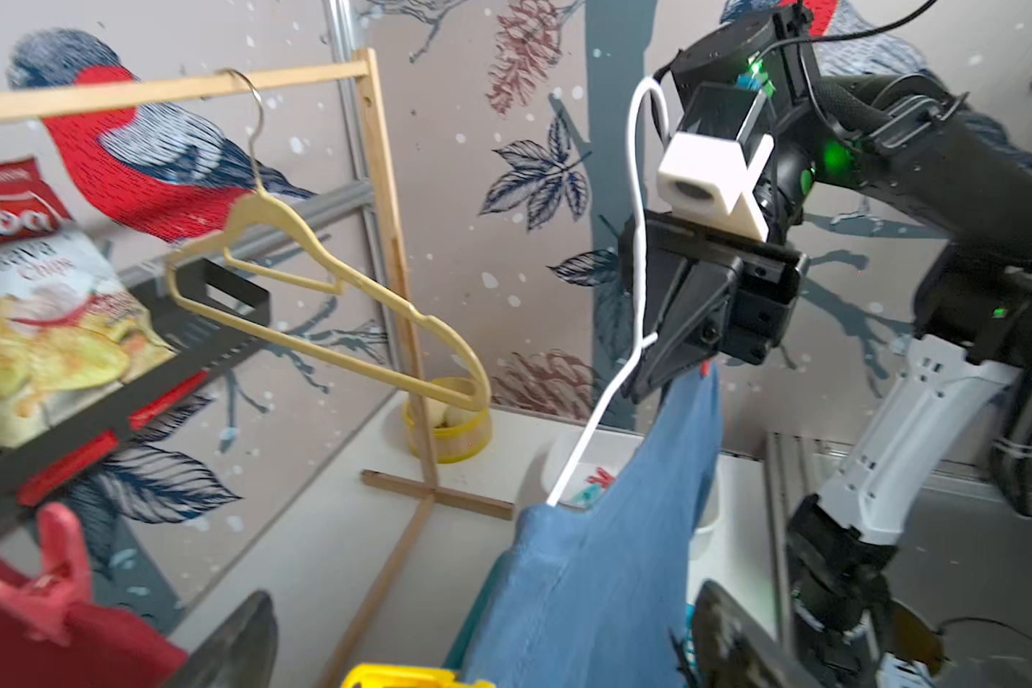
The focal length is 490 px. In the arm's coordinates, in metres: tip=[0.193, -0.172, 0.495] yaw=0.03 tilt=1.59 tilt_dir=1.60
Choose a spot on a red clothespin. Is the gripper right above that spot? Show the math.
Red clothespin: pixel (37, 604)
Where the gripper would land: below the image
Gap right in the image ≈ -0.149 m
Gap up in the image ≈ 0.042 m
Image right, in the arm's axes = (cos(yaw), sin(yaw)) = (cos(0.03), sin(0.03)) = (1.000, 0.030)
Image up, in the arm's axes = (-sin(yaw), cos(yaw)) = (-0.030, 1.000)
Move = gap right × image right + gap up × image up = -0.149 × (1.000, 0.030) + 0.042 × (-0.030, 1.000) = (-0.150, 0.038) m
New position = tip + move = (0.193, -0.172) + (-0.150, 0.038) = (0.043, -0.134) m
Distance to move = √((-0.150)² + 0.038²) = 0.155 m
Lined up (within 0.02 m)? 0.155 ≥ 0.02, so no
